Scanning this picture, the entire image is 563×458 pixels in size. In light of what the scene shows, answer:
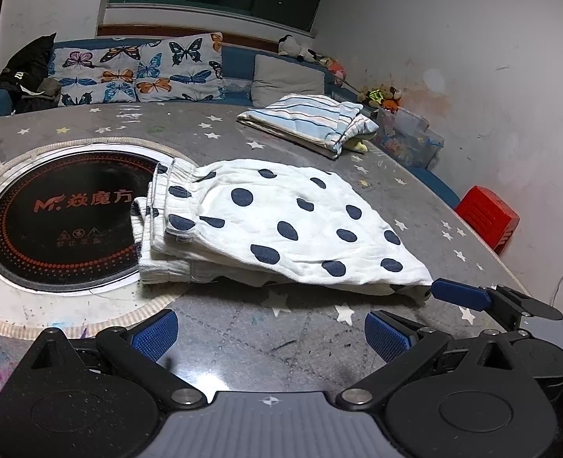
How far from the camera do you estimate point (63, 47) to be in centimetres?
114.7

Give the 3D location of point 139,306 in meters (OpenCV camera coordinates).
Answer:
(-0.099, 0.053, 0.184)

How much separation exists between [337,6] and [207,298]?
10.236 feet

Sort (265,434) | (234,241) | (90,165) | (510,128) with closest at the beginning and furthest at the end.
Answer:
(265,434) < (234,241) < (90,165) < (510,128)

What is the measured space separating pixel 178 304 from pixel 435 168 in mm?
1991

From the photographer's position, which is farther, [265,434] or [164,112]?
[164,112]

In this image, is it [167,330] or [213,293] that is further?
[213,293]

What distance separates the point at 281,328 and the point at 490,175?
1815 mm

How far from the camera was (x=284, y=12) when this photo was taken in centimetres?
240.7

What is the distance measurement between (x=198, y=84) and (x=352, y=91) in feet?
3.980

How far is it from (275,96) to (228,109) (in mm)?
1498

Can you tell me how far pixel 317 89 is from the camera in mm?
2086

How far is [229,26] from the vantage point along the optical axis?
208.7cm

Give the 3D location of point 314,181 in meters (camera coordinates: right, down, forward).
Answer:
(0.036, -0.052, 0.318)

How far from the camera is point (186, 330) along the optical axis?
0.591 ft

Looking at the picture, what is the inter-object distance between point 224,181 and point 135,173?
0.433ft

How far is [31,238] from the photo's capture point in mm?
192

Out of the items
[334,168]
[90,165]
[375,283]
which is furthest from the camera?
[334,168]

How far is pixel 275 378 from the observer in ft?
0.561

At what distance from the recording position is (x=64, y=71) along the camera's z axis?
3.884ft

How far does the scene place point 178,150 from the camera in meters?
0.374

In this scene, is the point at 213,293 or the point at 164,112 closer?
the point at 213,293

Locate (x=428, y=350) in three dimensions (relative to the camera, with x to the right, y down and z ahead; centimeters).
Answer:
(4.5, 3.6, 7.5)
